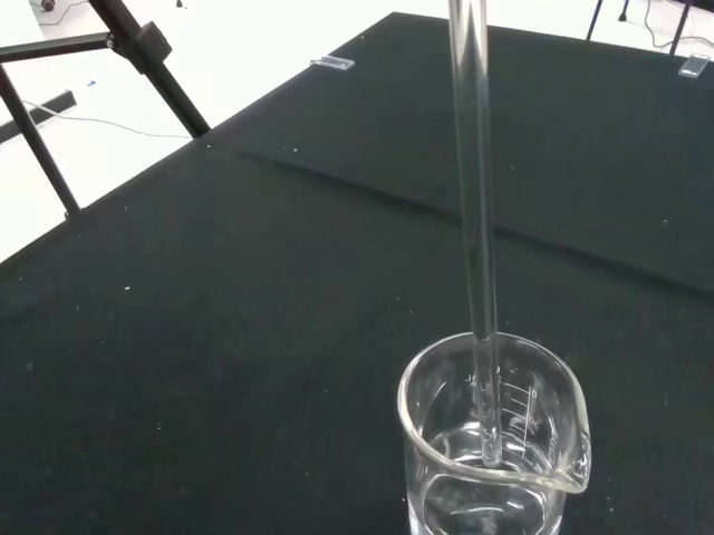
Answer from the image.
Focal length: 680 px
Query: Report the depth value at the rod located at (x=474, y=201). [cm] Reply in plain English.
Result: Approximately 51 cm.
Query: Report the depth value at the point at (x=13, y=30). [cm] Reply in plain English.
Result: Approximately 211 cm.
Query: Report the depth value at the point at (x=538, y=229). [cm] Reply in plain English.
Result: Approximately 49 cm.
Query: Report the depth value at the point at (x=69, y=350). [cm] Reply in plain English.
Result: Approximately 43 cm.
